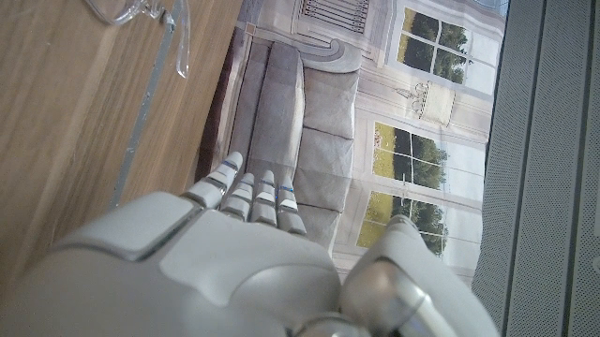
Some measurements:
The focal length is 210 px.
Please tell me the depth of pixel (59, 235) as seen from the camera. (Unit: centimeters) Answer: Somewhere near 17.8 cm.
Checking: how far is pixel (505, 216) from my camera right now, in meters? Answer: Its depth is about 1.166 m.
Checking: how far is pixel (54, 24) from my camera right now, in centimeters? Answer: 13.2 cm or so.
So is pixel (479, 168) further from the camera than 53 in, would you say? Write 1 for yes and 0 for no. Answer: 0
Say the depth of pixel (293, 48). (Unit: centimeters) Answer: 58.1 cm from the camera.
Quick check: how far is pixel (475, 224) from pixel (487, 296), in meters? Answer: ~0.825 m
